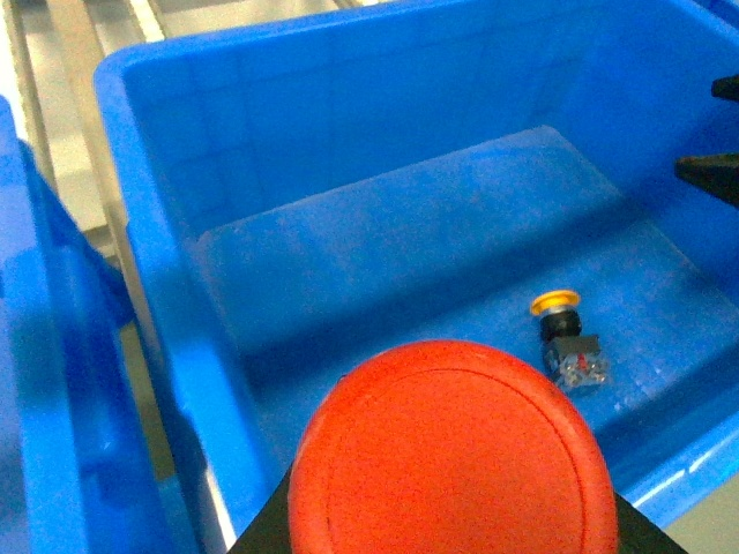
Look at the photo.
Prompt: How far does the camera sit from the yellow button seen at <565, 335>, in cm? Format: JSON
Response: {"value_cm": 35.5}

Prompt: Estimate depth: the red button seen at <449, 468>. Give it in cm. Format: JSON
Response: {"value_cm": 6.3}

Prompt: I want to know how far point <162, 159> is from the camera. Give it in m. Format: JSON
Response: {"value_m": 0.309}

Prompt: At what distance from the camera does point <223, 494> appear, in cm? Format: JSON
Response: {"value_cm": 14.5}

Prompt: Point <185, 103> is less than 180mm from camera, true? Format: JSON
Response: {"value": false}

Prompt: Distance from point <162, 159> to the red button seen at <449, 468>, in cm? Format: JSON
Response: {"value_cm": 31.0}

